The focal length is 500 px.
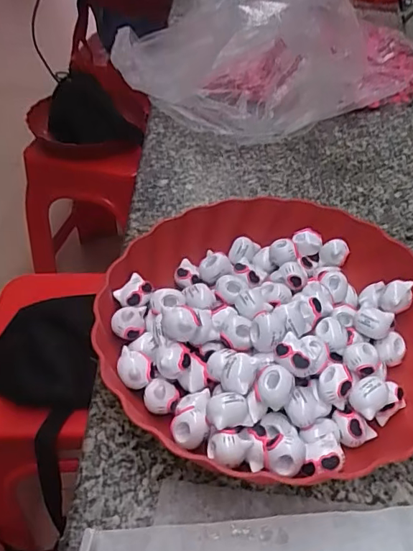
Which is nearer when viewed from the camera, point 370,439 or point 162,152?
point 370,439

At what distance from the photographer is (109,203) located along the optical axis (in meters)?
1.186

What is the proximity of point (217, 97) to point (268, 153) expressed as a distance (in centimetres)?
13.9

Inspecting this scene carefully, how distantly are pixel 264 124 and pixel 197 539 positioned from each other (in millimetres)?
478

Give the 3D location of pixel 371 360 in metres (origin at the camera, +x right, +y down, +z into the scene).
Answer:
(0.109, 0.056, 0.323)

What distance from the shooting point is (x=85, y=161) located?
1094 mm

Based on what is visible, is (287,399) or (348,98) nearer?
(287,399)

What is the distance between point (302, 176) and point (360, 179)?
68mm

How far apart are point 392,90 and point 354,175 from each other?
0.211 metres

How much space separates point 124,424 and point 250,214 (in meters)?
0.212

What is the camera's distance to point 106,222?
1.622 m

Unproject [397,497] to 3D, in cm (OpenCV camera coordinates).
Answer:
(11.7, 13.5, 29.6)

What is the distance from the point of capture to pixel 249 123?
0.628 metres

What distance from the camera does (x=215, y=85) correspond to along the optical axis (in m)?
0.696

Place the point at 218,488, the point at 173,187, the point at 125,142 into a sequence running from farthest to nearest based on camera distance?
1. the point at 125,142
2. the point at 173,187
3. the point at 218,488

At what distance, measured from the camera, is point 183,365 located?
12.49 inches

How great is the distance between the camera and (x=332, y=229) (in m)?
0.424

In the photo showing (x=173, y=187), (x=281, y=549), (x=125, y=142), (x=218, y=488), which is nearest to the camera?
(x=281, y=549)

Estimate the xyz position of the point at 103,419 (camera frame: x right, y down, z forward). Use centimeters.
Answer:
(-6.9, 9.6, 33.2)

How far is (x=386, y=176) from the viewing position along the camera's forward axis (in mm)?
578

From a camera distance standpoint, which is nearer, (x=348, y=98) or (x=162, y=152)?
(x=162, y=152)

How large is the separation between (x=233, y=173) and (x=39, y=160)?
0.683 metres

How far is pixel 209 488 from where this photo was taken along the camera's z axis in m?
0.299
